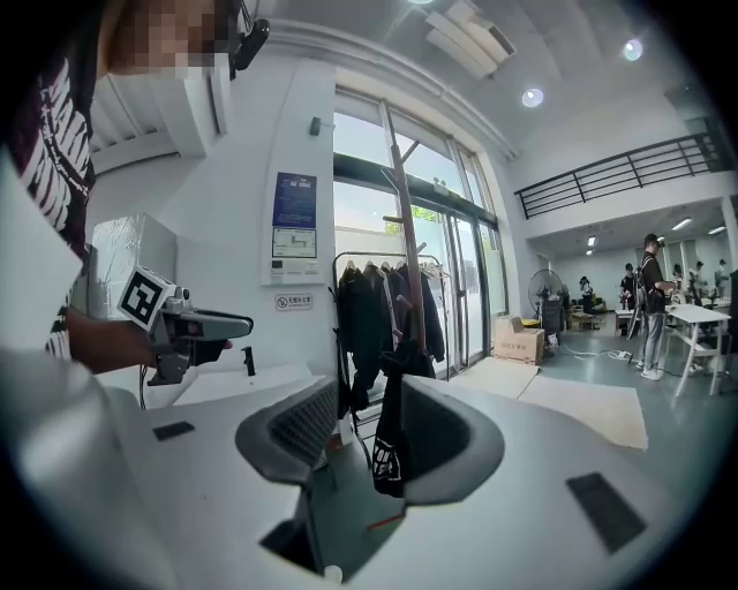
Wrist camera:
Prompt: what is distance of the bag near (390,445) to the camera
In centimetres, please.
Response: 37.9 cm

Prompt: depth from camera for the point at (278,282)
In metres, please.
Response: 1.045 m

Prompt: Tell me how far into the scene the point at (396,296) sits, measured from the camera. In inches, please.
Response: 44.2 in

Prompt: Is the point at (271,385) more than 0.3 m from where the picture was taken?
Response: yes

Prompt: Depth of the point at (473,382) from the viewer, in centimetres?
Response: 190.1 cm

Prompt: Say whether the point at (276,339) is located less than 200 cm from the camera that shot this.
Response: yes

